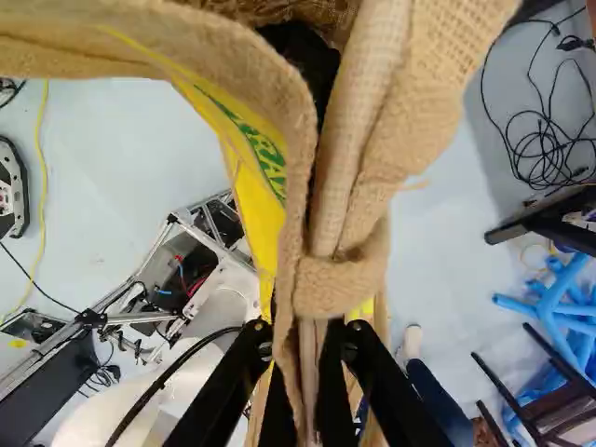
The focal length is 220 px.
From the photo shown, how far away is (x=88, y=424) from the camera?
275 millimetres

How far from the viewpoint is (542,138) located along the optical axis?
97.3 centimetres

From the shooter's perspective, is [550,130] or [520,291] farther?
[520,291]

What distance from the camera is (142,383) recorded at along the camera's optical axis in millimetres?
344

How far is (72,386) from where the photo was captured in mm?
1340

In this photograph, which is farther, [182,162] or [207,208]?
[182,162]

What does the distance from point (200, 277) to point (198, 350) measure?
30.5cm

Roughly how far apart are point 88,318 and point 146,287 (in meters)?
0.188

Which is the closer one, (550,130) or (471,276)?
(550,130)

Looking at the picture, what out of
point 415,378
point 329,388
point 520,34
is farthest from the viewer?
point 415,378

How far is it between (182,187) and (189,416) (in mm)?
1217

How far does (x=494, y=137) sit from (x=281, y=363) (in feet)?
4.319

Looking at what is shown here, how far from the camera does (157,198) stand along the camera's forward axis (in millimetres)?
1135

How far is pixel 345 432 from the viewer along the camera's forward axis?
0.259 feet

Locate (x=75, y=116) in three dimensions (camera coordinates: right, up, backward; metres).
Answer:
(-1.091, 0.540, -1.013)

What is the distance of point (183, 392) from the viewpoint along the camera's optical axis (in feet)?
1.328

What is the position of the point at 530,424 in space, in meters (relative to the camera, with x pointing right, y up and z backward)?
(1.079, -0.935, -1.010)

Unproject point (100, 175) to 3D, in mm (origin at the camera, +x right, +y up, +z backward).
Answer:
(-1044, 282, -1102)

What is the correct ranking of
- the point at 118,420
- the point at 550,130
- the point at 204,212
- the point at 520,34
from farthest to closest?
the point at 550,130 → the point at 520,34 → the point at 204,212 → the point at 118,420

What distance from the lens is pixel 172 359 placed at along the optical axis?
1.363ft

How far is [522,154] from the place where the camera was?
3.283ft

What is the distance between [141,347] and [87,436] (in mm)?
616

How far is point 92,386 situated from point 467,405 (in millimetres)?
2774
